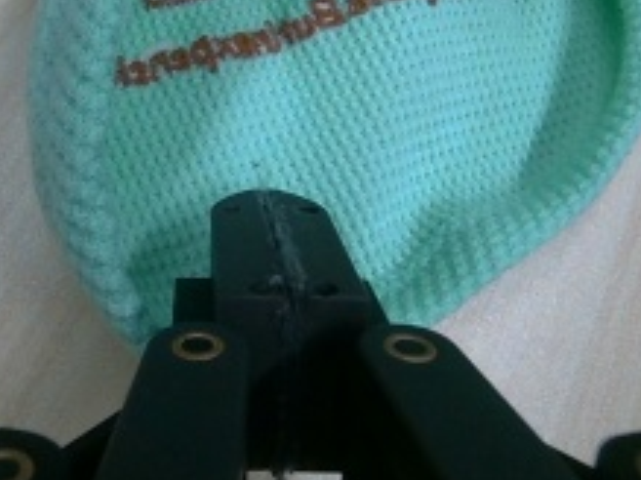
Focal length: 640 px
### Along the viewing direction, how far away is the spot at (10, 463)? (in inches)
2.2 inches

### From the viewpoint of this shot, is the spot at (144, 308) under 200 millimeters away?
Yep

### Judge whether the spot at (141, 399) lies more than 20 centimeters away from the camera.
Nope

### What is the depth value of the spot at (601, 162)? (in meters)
0.134 meters

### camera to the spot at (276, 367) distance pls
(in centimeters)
7.8 centimeters

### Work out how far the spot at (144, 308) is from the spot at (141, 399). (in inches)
1.2 inches

